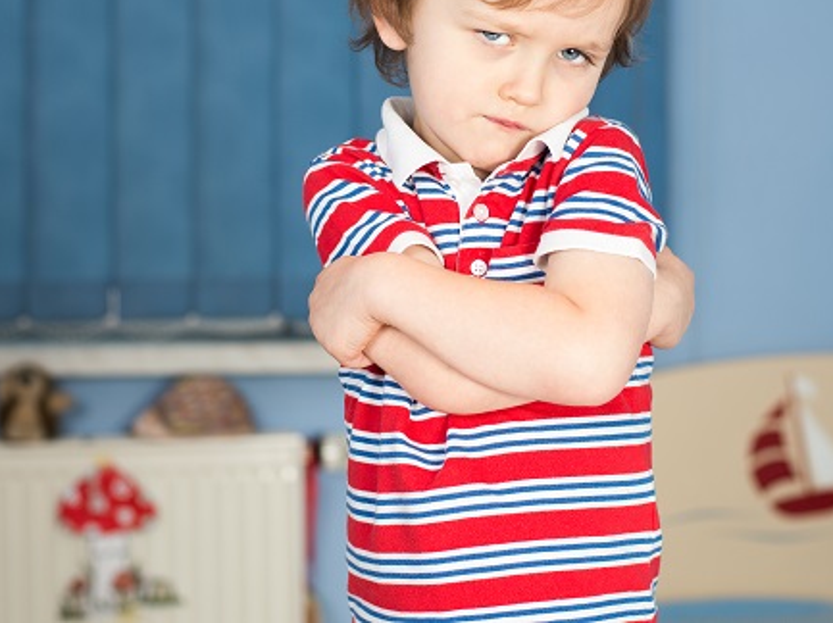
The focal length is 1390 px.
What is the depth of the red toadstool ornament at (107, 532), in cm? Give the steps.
Edge pixels: (107, 462), (107, 610)
True span ≈ 25.3 cm
Span in pixels = 610 - 462 = 148 px
Depth = focal length × true span / span in pixels = 1390 × 25.3 / 148 = 237.6 cm
